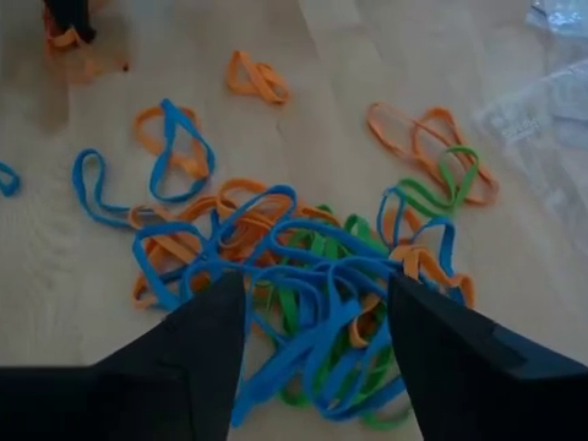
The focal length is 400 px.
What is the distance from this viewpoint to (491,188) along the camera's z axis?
10.05 inches

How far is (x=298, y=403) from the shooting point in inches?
7.63

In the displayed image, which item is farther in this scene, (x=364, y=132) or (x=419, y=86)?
(x=419, y=86)

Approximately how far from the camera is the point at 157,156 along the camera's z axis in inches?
9.47

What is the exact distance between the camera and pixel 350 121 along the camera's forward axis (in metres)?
0.27

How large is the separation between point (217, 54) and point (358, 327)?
0.21 metres

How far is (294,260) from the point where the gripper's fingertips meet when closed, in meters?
0.09

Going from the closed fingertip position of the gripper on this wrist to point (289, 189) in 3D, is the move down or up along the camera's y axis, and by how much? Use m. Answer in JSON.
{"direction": "up", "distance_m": 0.037}

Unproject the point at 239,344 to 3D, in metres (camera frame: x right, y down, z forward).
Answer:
(-0.013, 0.030, 0.094)

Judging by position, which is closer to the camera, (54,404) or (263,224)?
(54,404)

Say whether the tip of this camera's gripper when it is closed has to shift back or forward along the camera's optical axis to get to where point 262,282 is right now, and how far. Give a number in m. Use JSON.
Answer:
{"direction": "forward", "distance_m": 0.092}

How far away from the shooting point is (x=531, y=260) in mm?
238

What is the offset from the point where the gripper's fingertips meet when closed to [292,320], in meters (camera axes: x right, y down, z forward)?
(-0.006, 0.029, 0.082)

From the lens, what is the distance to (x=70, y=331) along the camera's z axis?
0.646ft

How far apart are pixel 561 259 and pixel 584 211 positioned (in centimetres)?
4.0

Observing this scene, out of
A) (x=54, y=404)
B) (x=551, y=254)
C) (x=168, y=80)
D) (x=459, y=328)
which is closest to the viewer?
(x=54, y=404)

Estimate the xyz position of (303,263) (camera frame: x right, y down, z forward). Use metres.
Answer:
(0.004, 0.022, 0.204)

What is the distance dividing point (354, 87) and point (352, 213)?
96mm

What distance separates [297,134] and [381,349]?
5.54 inches

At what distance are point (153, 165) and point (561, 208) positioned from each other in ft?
0.83

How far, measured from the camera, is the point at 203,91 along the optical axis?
0.868ft

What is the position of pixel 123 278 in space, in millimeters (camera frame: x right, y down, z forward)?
(-92, 31, 210)

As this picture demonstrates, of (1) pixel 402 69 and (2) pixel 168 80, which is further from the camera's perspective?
(1) pixel 402 69

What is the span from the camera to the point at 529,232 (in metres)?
0.25

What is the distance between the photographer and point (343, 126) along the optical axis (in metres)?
0.26

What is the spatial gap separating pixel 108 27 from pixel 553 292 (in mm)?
337

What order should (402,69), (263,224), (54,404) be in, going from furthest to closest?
(402,69) → (263,224) → (54,404)
